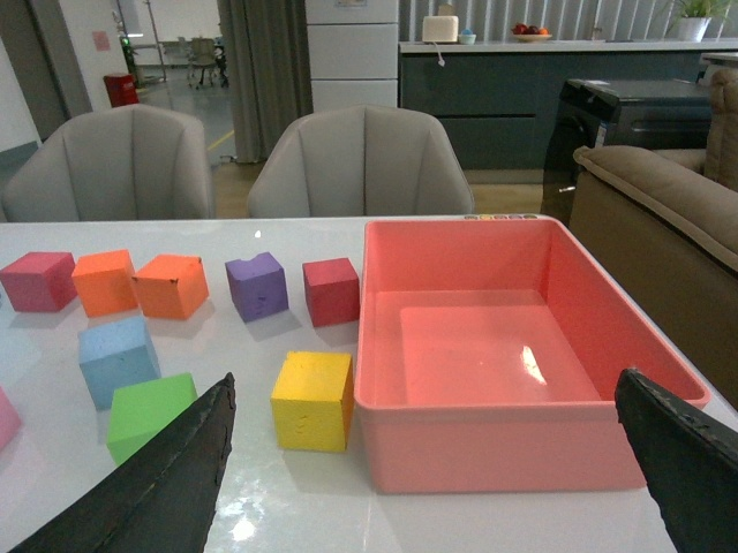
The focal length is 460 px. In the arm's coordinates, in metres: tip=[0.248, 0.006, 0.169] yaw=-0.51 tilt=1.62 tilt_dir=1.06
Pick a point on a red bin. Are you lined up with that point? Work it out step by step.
Red bin: pixel (496, 444)
Where the gripper would land if lowered straight down: below the picture
Offset right in the picture ≈ 0.078 m
Offset up in the picture ≈ 0.160 m
Picture right, in the arm's axes = (cos(yaw), sin(yaw)) = (cos(-0.51), sin(-0.51)) = (0.873, -0.488)
Picture up, in the arm's axes = (-sin(yaw), cos(yaw)) = (0.488, 0.873)
Move = offset right × picture right + offset up × picture up = 0.078 × (0.873, -0.488) + 0.160 × (0.488, 0.873) = (0.146, 0.102) m
New position = tip + move = (0.248, 0.006) + (0.146, 0.102) = (0.394, 0.108) m
Length of the move = √(0.146² + 0.102²) = 0.178 m
Lined up (within 0.02 m)? 0.178 ≥ 0.02, so no
